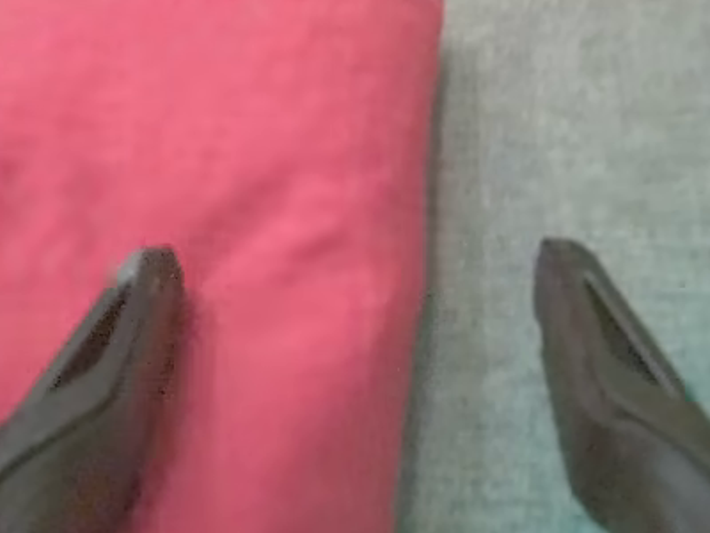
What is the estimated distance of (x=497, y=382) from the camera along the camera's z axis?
115 millimetres

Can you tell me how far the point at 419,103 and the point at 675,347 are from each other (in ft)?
0.16

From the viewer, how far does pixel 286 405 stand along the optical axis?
0.317 ft

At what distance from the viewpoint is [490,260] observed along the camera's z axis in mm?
125

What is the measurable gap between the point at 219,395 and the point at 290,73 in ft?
0.15

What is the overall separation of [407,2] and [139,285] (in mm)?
63

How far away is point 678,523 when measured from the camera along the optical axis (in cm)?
7.4

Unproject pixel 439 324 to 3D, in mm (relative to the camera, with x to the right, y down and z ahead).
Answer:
(11, 8, 121)

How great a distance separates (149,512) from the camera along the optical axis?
3.62 inches

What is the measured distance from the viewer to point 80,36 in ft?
0.41

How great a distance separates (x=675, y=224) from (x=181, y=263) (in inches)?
2.64

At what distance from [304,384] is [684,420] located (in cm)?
3.9

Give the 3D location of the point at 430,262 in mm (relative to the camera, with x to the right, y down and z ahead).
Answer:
(11, -1, 127)

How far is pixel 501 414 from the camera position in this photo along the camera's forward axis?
0.11 meters

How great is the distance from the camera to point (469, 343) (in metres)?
0.12

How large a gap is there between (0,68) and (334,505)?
78mm

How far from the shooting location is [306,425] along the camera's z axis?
95 mm

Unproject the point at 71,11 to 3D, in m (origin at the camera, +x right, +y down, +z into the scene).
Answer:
(-0.043, -0.039, 0.129)
